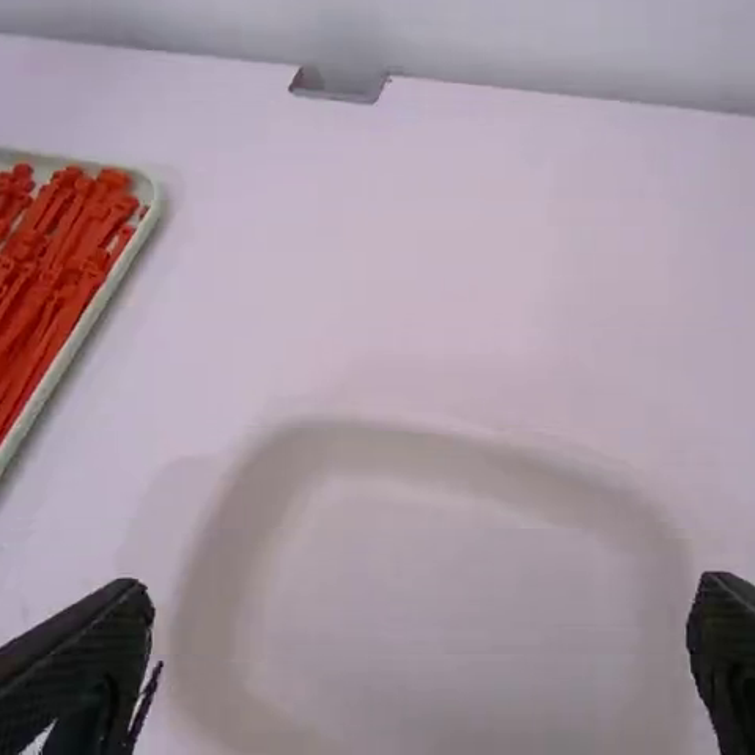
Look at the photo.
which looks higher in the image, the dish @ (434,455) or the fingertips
the dish @ (434,455)

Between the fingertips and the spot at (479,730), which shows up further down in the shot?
the spot at (479,730)

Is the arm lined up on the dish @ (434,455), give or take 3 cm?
no

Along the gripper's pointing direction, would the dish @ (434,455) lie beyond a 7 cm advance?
yes

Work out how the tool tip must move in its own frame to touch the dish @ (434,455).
right: 0.5 cm, down: 6.9 cm, forward: 15.3 cm

